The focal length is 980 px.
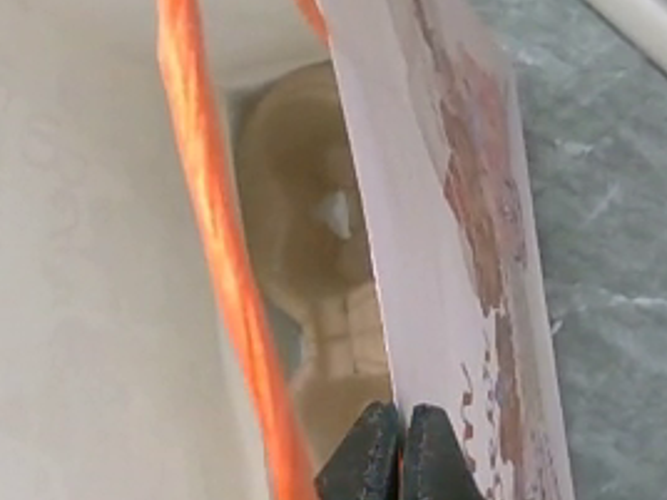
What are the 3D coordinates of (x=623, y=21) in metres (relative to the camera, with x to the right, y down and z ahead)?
(0.133, -0.105, 0.443)

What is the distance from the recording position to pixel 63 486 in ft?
0.902

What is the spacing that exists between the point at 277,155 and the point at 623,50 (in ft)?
0.590

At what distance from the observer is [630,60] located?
45.4 cm

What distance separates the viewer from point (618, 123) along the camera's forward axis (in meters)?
0.450

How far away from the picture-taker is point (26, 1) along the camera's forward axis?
283mm

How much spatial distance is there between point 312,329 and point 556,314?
126 mm

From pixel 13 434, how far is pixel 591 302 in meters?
0.268

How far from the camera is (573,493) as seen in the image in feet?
1.405

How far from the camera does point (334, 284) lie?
0.381m

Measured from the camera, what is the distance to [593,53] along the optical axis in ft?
1.492

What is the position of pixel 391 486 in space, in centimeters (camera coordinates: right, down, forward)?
(0.7, 2.6, 10.8)

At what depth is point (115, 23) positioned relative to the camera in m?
0.310

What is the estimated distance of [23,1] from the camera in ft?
0.927

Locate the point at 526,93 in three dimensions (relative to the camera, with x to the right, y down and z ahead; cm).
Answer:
(9.0, -7.3, 45.2)
